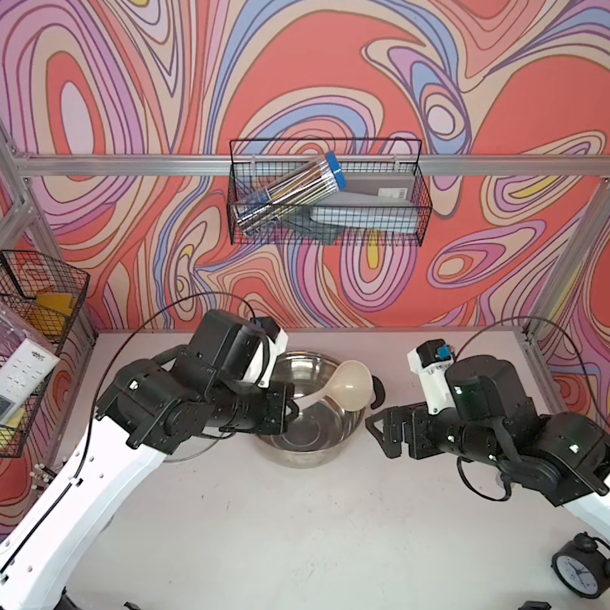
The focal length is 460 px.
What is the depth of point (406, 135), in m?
0.898
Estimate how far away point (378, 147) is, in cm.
91.7
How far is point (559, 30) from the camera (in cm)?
76.6
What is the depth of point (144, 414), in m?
0.408
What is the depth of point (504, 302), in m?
1.215
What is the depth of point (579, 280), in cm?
107.8
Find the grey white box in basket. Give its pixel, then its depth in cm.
(385, 200), 90.1 cm
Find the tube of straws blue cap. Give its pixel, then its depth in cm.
(320, 179), 78.9 cm
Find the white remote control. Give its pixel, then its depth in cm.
(19, 371), 69.2 cm
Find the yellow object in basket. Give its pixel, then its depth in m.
(50, 311), 0.793 m
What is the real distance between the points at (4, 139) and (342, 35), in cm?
63.5
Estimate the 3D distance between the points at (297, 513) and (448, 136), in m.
0.795
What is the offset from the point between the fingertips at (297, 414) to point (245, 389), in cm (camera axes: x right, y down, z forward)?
-6.1, -4.0, -11.9
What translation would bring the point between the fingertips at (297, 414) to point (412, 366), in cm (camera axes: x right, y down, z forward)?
15.3, -6.7, -3.7
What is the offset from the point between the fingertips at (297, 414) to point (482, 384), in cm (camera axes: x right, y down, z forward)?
18.8, -4.7, -17.9
